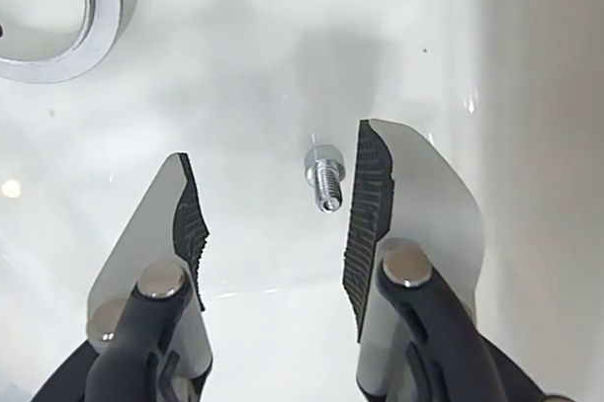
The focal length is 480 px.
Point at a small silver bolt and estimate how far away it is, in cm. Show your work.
Pixel: (325, 179)
Opposite edges: (324, 144), (324, 211)
Span in pixels = 211 - 144 = 67 px
Actual span ≈ 2.1 cm
Depth = focal length * actual span / span in pixels = 480 * 2.1 / 67 = 15.0 cm
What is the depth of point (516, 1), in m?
0.110
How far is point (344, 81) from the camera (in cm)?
13.3
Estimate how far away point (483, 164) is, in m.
0.151
